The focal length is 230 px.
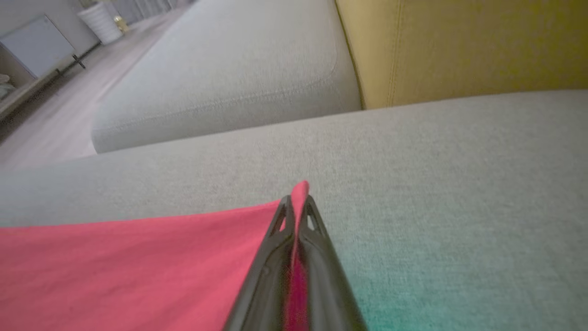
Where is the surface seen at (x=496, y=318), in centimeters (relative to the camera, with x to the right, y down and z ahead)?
(9.6, 6.4, 10.2)

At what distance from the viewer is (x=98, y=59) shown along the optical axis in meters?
2.213

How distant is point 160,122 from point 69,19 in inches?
129.97

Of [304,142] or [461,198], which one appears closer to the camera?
[461,198]

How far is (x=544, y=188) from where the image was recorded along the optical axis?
0.449 ft

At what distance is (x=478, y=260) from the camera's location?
0.390 feet

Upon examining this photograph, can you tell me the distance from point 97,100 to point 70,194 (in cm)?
175.4

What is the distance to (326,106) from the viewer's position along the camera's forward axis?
375mm

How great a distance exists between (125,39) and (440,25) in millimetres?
3347

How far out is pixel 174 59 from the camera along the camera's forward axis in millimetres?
470

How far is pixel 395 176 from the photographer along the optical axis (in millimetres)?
165

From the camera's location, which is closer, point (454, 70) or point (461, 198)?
point (461, 198)

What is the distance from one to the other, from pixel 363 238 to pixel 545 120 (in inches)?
7.55

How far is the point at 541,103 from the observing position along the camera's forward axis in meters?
0.197

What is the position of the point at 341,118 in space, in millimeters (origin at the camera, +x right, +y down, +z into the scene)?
(48, -68, 234)

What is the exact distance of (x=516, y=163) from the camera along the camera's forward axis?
0.153m

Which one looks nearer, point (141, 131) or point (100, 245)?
point (100, 245)

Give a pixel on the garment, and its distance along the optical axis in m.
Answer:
(128, 262), 0.151 m
